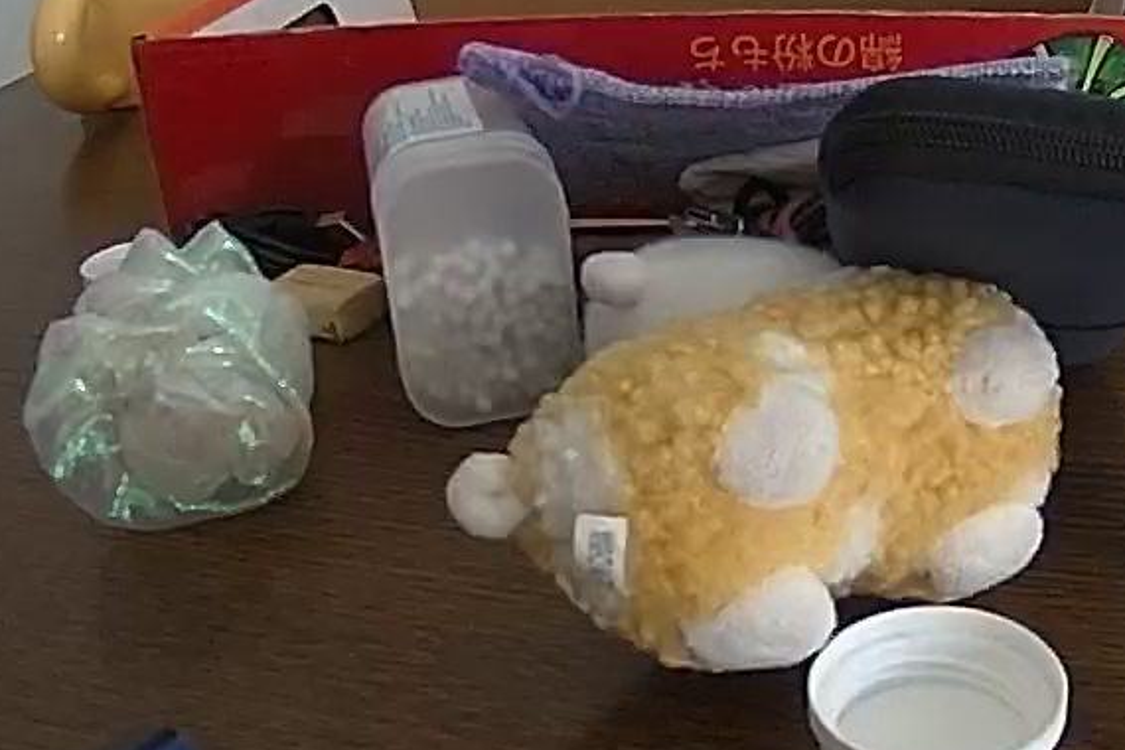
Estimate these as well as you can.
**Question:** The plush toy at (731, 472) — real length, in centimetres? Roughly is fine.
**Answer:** Maybe 9 centimetres.

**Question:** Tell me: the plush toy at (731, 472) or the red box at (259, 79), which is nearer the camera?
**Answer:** The plush toy.

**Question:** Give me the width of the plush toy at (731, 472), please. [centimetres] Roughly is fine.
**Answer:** roughly 5 centimetres

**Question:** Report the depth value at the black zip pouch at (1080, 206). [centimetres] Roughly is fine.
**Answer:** I'd estimate 23 centimetres.

